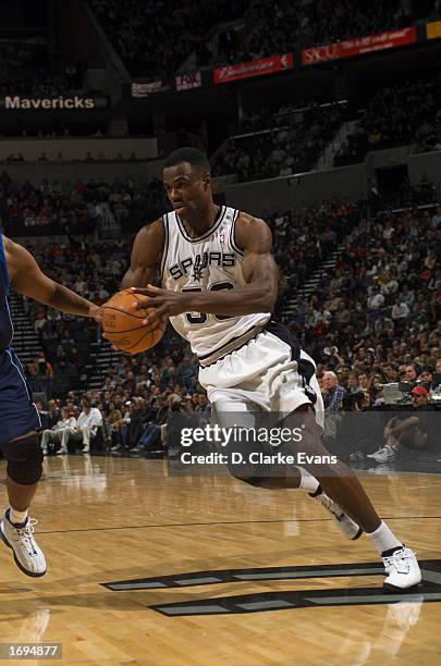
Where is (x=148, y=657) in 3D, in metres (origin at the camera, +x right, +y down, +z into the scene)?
(-0.27, 1.21, 3.70)

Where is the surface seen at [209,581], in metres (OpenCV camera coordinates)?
(-0.06, 1.32, 5.23)

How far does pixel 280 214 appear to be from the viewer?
2695 centimetres

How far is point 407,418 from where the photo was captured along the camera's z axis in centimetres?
1159

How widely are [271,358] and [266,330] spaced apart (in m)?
0.25

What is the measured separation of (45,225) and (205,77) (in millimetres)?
6706

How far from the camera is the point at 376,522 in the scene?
15.9 feet

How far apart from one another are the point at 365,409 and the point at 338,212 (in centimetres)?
1370

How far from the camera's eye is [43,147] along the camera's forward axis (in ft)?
109

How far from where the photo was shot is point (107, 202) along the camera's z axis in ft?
102

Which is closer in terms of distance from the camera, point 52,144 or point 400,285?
point 400,285

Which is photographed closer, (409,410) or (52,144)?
(409,410)

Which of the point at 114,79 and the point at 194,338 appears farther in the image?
the point at 114,79

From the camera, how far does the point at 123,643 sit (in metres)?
3.95

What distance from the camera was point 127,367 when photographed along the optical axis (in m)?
21.8

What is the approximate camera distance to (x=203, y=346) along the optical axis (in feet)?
17.1

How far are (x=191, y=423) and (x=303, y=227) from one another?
11214mm

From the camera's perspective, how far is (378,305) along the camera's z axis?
18.7 meters

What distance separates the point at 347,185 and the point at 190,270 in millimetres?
22643

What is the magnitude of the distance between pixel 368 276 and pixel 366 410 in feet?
27.5

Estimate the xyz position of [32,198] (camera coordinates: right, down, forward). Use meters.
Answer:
(-5.88, -4.20, 30.89)

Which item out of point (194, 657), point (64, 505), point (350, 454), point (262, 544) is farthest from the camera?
point (350, 454)

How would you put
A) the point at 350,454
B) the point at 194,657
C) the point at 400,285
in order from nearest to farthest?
the point at 194,657 < the point at 350,454 < the point at 400,285
